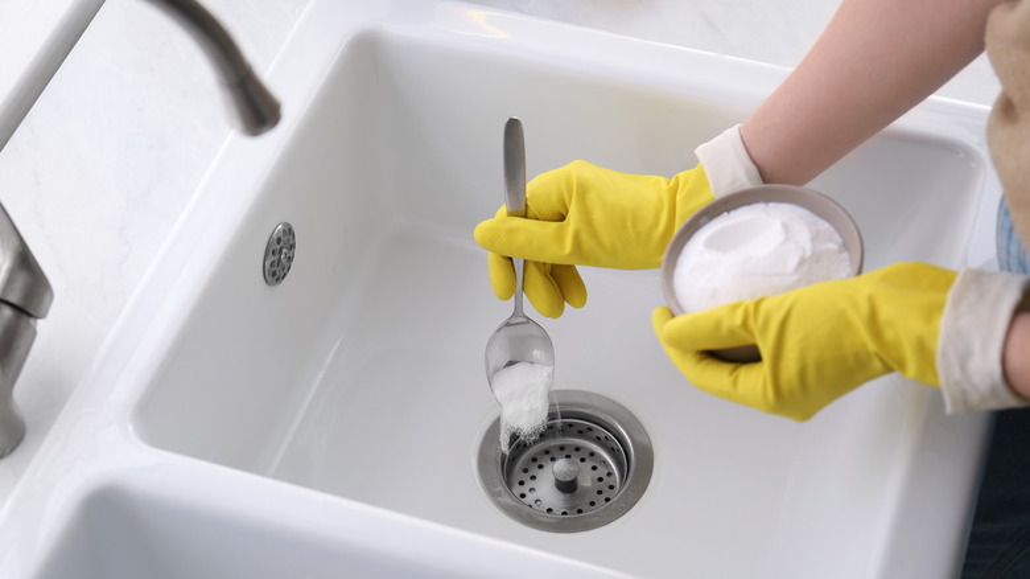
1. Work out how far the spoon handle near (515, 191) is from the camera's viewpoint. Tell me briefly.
That's 39.4 in.
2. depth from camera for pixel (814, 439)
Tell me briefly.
About 42.7 in from the camera.
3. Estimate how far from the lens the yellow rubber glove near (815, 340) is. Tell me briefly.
Maybe 34.5 in.
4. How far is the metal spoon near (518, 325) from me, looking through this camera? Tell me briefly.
Around 43.1 in.
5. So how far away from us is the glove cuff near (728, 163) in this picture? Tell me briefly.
Around 39.4 in.
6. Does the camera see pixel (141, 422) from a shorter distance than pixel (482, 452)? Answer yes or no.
yes
